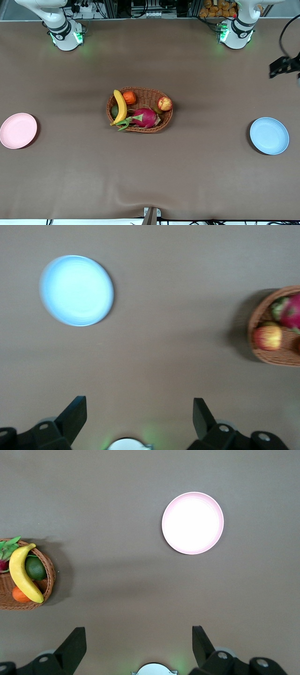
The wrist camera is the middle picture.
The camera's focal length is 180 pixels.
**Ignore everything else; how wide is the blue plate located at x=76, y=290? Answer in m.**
0.225 m

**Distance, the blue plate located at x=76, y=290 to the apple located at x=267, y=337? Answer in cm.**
55.6 cm

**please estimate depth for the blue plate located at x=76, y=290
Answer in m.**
0.540 m

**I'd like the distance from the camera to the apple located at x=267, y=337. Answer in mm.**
482 mm

